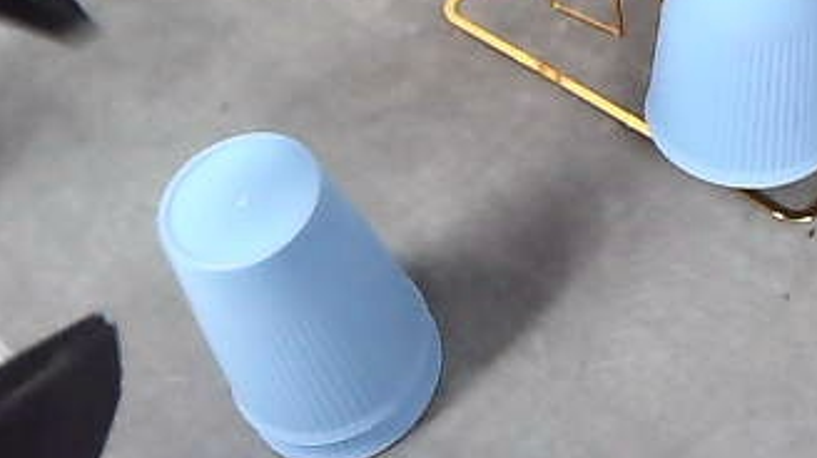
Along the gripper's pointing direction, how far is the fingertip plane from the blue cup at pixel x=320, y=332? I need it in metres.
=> 0.226 m
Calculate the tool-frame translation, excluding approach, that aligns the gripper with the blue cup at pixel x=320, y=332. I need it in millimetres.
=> 73 mm to the left, 150 mm down
